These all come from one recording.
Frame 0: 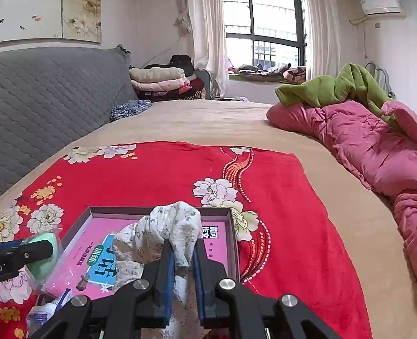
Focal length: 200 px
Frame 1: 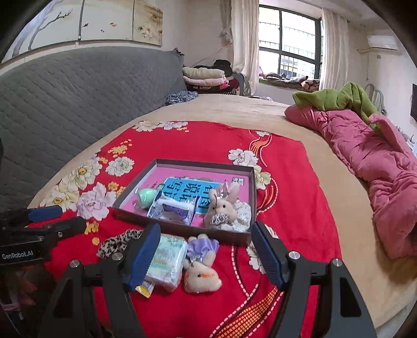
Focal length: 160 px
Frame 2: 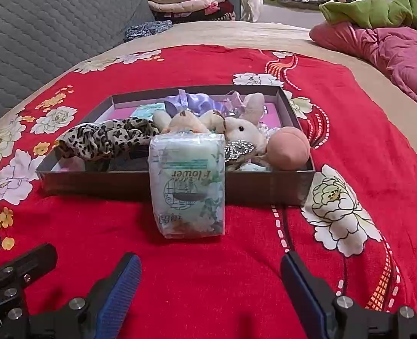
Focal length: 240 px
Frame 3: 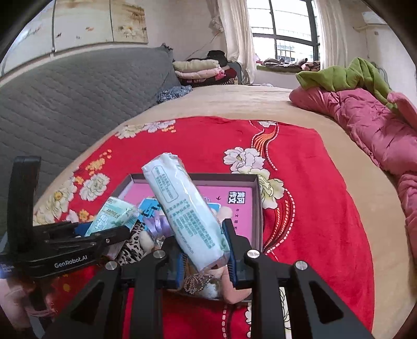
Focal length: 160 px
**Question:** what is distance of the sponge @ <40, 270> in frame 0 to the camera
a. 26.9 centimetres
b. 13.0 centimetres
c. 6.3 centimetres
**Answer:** b.

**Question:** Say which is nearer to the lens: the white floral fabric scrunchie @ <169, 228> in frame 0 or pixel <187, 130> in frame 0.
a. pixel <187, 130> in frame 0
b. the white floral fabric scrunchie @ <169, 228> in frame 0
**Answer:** b.

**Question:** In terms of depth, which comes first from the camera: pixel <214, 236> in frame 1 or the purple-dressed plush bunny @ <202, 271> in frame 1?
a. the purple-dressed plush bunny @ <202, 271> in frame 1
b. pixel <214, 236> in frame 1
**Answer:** a.

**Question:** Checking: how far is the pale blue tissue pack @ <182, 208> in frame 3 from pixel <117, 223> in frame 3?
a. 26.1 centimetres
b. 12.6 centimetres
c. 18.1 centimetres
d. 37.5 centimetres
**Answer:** b.

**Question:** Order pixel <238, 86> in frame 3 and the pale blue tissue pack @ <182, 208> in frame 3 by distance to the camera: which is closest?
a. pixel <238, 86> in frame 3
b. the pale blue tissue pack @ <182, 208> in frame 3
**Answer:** b.

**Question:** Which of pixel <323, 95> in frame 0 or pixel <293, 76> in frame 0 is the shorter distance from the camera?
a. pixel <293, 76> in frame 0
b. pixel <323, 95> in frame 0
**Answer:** b.

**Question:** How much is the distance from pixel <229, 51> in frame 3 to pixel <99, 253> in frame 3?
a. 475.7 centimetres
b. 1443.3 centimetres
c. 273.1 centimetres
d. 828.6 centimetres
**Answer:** c.

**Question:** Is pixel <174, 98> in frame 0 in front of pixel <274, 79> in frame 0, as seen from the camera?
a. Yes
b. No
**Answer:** a.

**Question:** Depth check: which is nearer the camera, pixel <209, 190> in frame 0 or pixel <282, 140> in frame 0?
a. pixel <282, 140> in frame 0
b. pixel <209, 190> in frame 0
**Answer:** b.

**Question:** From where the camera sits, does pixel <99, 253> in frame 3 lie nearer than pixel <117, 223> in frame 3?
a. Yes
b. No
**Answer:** a.

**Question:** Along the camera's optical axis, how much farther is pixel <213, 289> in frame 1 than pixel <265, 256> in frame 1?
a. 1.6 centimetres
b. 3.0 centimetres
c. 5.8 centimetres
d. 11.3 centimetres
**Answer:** d.

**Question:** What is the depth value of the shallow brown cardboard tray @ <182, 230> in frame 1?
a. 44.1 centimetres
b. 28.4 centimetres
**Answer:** b.

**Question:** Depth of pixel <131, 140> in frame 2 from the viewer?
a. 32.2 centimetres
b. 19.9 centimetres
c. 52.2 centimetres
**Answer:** b.

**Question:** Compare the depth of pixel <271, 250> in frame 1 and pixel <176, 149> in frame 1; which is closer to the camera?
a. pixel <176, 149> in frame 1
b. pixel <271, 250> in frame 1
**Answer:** b.

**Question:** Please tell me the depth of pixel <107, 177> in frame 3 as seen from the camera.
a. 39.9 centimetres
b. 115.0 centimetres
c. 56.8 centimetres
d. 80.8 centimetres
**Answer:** a.

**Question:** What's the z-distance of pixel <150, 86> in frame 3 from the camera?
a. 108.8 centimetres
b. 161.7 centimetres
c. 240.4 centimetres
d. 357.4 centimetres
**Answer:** a.

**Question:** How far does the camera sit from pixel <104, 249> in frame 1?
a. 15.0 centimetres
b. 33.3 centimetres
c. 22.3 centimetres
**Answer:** c.

